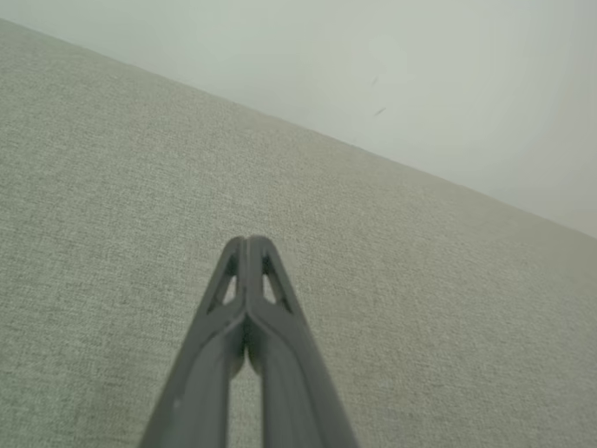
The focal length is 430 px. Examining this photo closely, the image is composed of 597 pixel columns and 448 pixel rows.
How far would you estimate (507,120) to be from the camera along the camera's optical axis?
65.6 cm

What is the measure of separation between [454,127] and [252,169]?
0.44 meters

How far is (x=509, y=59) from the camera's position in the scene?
59.8 centimetres

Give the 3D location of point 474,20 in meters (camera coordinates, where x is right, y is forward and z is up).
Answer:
(0.220, 0.557, 0.258)

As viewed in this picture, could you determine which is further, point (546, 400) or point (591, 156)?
point (591, 156)

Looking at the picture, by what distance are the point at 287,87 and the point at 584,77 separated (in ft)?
1.37

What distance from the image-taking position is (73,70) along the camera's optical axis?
0.31 m

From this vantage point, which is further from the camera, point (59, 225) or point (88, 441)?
point (59, 225)

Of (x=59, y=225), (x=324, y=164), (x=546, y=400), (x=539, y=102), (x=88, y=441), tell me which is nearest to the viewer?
(x=88, y=441)

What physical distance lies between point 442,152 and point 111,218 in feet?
1.87

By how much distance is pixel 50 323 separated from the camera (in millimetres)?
161

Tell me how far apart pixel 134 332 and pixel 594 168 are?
79.1 centimetres

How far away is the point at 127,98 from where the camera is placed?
31.0 centimetres

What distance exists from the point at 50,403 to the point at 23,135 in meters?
0.16

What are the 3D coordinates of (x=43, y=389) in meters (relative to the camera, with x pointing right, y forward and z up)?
(-0.093, 0.145, -0.061)

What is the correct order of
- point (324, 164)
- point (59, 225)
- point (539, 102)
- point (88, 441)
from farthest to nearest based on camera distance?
point (539, 102) > point (324, 164) > point (59, 225) > point (88, 441)

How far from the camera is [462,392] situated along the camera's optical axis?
246 mm

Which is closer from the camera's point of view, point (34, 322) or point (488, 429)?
point (34, 322)

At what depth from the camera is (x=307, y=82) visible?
57.3 centimetres

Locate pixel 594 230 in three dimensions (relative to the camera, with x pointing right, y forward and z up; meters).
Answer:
(0.520, 0.819, -0.010)

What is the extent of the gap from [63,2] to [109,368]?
0.49 meters

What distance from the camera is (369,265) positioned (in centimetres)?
28.4

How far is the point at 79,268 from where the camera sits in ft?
0.60
